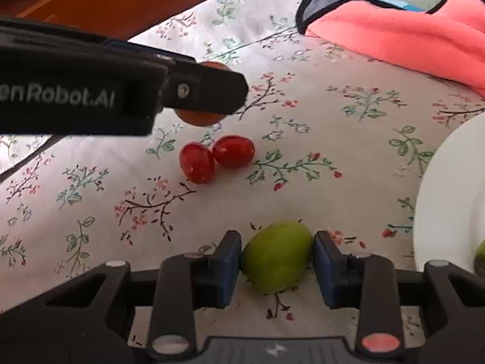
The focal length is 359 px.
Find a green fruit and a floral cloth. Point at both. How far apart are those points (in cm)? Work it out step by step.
Green fruit: at (276, 255), depth ≈ 13.1 cm
Floral cloth: at (352, 121), depth ≈ 23.5 cm
Difference across the image ≈ 7.9 cm
Depth difference = 23.5 - 13.1 = 10.4 cm
Straight-line distance = √(difference across the image² + depth difference²) = √(7.9² + 10.4²) = 13.1 cm
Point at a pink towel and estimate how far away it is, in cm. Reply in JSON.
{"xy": [448, 44], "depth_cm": 24.6}
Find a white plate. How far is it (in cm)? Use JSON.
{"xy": [443, 193], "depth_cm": 16.6}
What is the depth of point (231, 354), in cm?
5.4
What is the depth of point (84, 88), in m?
0.067
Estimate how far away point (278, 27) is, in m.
0.360
